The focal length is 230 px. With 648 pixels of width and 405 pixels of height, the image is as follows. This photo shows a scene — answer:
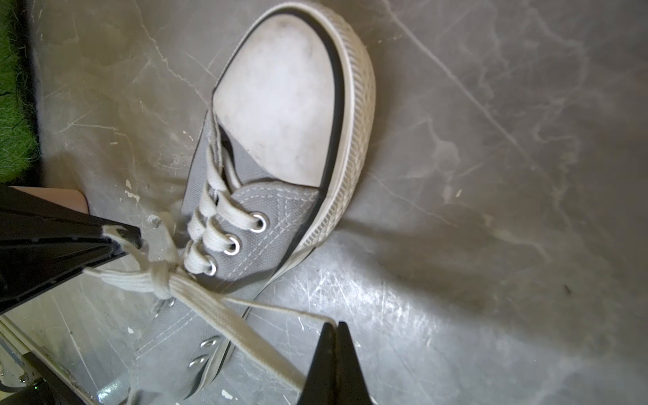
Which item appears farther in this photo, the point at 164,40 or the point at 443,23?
the point at 164,40

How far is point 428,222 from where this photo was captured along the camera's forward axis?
11.1cm

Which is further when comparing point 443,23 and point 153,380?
point 153,380

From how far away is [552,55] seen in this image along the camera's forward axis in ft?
0.283

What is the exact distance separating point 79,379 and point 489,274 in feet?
1.692

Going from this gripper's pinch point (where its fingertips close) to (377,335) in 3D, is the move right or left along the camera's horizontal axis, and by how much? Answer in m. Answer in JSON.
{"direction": "right", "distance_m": 0.026}

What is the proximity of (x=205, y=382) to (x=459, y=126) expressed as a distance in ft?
0.727

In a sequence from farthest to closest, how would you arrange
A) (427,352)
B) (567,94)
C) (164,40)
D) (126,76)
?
(126,76)
(164,40)
(427,352)
(567,94)

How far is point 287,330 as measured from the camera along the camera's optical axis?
155 mm

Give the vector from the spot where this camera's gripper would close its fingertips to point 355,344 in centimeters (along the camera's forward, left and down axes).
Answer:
(4.0, -1.4, 2.8)

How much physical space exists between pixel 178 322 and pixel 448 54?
0.176 metres

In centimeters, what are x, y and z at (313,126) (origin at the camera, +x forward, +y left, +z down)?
(8.6, 0.6, -2.7)

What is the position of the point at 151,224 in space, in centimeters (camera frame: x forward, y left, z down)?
(20.4, 16.1, 1.8)

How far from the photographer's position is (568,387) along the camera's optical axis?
0.096 metres

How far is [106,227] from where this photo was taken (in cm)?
15.5

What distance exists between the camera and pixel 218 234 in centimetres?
10.1

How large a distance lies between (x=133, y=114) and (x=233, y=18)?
0.418 feet

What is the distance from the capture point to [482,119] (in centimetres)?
9.7

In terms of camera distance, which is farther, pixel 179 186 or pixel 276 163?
pixel 179 186

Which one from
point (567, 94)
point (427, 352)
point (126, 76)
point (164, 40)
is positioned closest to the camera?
point (567, 94)

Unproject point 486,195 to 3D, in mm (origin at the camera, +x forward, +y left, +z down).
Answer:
(100, -68, -3)

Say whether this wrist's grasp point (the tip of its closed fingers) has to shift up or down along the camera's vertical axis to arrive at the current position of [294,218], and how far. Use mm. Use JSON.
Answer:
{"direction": "up", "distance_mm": 45}

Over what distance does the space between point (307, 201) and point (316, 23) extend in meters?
0.061

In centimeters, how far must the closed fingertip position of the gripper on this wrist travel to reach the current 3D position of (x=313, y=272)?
4.9

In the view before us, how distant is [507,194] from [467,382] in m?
0.088

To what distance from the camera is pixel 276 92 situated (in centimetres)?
8.6

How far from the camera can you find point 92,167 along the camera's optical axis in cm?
23.5
